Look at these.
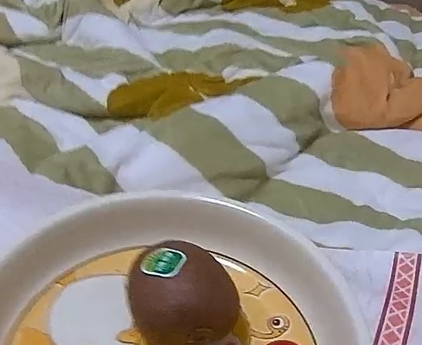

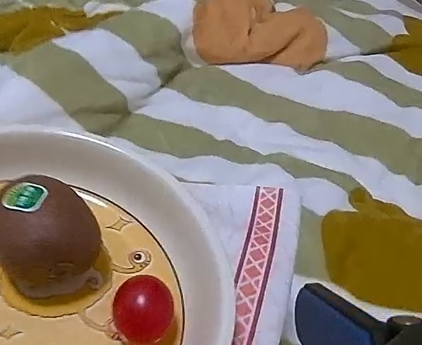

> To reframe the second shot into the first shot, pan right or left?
left
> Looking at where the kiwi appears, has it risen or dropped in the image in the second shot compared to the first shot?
risen
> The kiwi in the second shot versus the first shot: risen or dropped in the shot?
risen
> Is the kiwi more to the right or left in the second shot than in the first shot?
left
